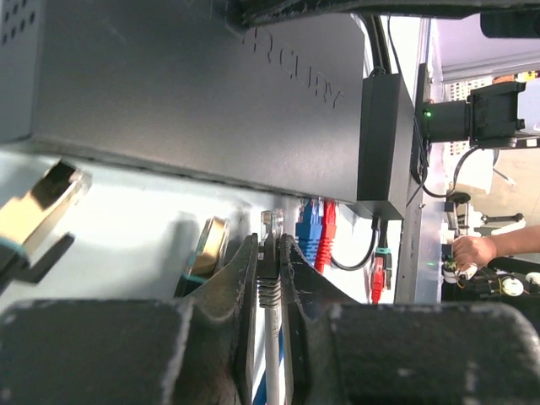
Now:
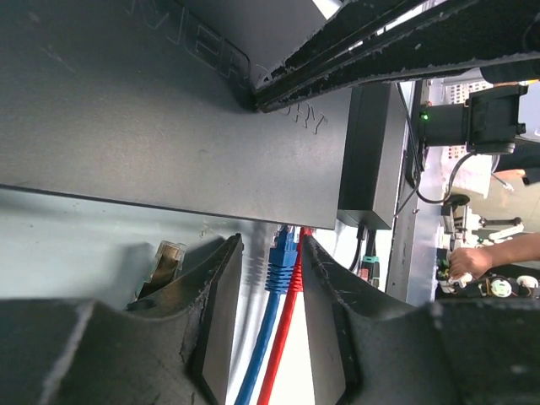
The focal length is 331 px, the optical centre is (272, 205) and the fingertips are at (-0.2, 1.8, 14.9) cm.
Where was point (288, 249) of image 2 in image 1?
[314, 223]
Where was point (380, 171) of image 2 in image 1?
[393, 161]
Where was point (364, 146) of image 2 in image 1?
[377, 138]
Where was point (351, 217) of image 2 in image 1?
[366, 208]
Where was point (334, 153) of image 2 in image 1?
[352, 131]
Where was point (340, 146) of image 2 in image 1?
[356, 126]
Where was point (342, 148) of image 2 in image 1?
[358, 130]
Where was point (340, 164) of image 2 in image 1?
[357, 149]
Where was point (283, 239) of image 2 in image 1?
[308, 213]
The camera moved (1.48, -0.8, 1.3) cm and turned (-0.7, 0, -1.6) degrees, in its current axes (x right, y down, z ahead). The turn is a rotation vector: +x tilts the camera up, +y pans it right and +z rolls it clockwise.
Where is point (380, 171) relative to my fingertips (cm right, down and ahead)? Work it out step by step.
In image 1: (393, 161)
Lens distortion: small
Corrected for the turn = (393, 161) rotated by (0.7, 0, 1.6) degrees = (394, 160)
Shift in x = 394 - 380 = 14 px
Pixels from centre = 394 - 272 = 122 px
Depth = (focal length · move right - pixels from centre · move ahead) / shift = (331 · 1.48 - 122 · 1.3) / 14 = (489.88 - 158.6) / 14 = 331.28 / 14 = 23.7 cm
Right of the camera = (x - centre x) · depth / focal length = (380 - 272) · 23.7 / 331 = 7.7 cm
Down from the camera = (y - centre y) · depth / focal length = (171 - 205) · 23.7 / 331 = -2.4 cm
From the fingertips = (right, down, depth) - fingertips = (7.7, -2.4, 23.7) - (-0.2, 1.8, 14.9) = (7.9, -4.2, 8.8) cm
Would the fingertips close on that exact spot? no
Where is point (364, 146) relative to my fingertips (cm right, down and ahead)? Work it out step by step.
In image 1: (377, 138)
Lens distortion: small
Corrected for the turn = (377, 138) rotated by (0.7, 0, 1.6) degrees = (379, 137)
Shift in x = 379 - 364 = 15 px
Pixels from centre = 379 - 272 = 107 px
Depth = (focal length · move right - pixels from centre · move ahead) / shift = (331 · 1.48 - 107 · 1.3) / 15 = (489.88 - 139.1) / 15 = 350.78 / 15 = 23.4 cm
Right of the camera = (x - centre x) · depth / focal length = (364 - 272) · 23.4 / 331 = 6.5 cm
Down from the camera = (y - centre y) · depth / focal length = (146 - 205) · 23.4 / 331 = -4.2 cm
From the fingertips = (right, down, depth) - fingertips = (6.5, -4.2, 23.4) - (-0.2, 1.8, 14.9) = (6.7, -6.0, 8.5) cm
Would the fingertips close on that exact spot? no
